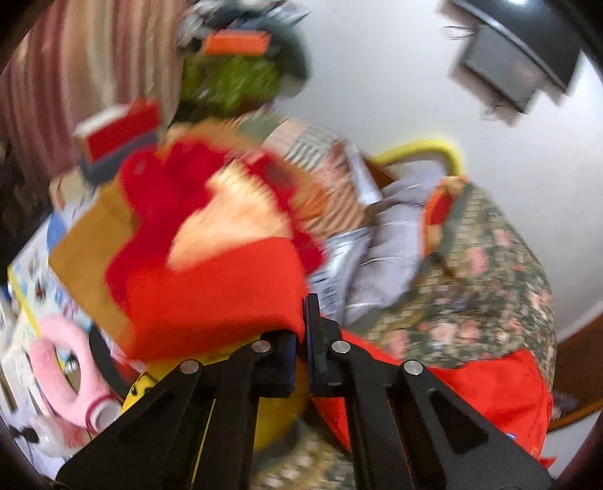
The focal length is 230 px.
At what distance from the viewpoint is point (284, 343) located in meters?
0.085

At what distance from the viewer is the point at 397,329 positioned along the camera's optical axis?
0.298 meters

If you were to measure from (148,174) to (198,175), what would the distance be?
61mm

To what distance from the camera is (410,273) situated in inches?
12.19

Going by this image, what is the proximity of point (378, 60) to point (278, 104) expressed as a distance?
0.653 m

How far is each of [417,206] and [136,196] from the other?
444 mm

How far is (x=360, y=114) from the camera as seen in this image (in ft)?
3.441

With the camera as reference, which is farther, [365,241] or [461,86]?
[461,86]

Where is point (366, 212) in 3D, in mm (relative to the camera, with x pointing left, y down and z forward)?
(-182, -87, 635)

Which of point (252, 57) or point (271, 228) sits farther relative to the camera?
point (252, 57)

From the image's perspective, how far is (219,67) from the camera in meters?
0.725

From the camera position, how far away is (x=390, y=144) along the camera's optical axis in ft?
3.549

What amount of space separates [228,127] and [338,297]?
581 mm

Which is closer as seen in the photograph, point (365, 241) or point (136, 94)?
point (365, 241)

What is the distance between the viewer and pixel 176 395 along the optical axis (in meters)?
0.052

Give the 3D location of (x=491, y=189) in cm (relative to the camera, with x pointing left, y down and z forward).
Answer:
(-101.2, -28.4, 90.0)

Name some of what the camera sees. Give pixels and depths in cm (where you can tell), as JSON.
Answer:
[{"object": "grey quilt", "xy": [391, 241], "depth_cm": 34.2}, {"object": "cardboard sheet", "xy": [86, 256]}, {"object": "pink plush", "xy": [68, 377]}]

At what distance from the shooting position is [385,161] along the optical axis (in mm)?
1136
